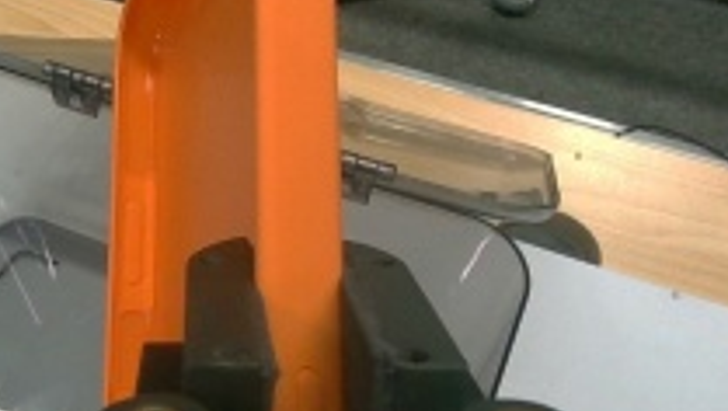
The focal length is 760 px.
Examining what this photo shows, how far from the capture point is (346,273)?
0.312 ft

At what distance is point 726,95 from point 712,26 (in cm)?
17.1

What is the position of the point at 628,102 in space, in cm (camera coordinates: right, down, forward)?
(43.0, -16.8, 138.6)

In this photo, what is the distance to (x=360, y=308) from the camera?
8.6cm

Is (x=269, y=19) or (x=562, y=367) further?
(x=562, y=367)

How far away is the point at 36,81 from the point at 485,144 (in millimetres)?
229

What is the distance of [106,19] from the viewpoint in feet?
1.534

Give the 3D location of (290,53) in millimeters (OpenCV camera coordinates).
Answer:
(-10, -20, 100)

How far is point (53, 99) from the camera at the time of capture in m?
0.268

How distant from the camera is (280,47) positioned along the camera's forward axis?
10.0cm

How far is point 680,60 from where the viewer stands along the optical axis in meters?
1.456

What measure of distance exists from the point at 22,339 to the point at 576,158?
0.950 feet

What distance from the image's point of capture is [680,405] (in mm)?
318

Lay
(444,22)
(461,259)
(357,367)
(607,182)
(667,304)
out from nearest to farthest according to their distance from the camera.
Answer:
1. (357,367)
2. (461,259)
3. (667,304)
4. (607,182)
5. (444,22)

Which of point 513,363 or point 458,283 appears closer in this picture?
point 458,283

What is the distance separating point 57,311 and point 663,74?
1.311 m

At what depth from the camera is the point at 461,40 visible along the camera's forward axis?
4.743 ft

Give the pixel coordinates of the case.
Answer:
[235, 113]
